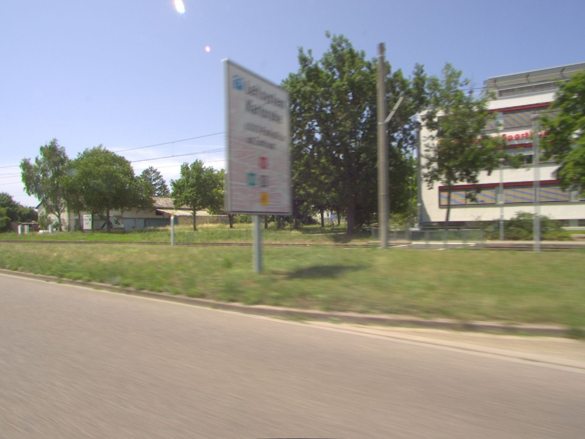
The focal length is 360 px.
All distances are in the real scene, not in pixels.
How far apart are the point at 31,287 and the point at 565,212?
3600 cm

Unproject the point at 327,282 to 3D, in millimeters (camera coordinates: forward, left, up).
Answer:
(7306, -725, -1230)

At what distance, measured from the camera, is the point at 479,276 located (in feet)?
26.5

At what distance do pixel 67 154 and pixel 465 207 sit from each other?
2043 inches

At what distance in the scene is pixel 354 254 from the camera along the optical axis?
11.3 m

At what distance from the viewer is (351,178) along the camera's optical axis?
89.8ft

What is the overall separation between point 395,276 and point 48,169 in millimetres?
54765

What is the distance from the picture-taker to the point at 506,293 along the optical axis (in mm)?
6138

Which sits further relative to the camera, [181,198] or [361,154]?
[181,198]

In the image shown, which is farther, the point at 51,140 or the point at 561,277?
the point at 51,140

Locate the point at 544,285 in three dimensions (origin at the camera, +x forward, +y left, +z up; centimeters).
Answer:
(695, -494, -124)

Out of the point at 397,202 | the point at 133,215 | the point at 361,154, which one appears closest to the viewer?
the point at 361,154

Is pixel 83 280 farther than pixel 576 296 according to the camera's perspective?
Yes

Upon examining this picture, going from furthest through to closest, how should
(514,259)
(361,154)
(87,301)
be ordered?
1. (361,154)
2. (514,259)
3. (87,301)

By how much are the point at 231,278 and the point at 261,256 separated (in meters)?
4.72

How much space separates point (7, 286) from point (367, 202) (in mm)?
28196

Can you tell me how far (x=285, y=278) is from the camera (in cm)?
767

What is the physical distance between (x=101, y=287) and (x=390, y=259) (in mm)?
7305

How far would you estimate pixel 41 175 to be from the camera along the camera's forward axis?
158 feet

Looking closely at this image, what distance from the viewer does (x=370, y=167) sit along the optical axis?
26.4 metres

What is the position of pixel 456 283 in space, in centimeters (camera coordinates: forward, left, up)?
(680, -313, -117)

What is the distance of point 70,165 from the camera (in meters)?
47.7

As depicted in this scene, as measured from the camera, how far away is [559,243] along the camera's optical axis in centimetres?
1899
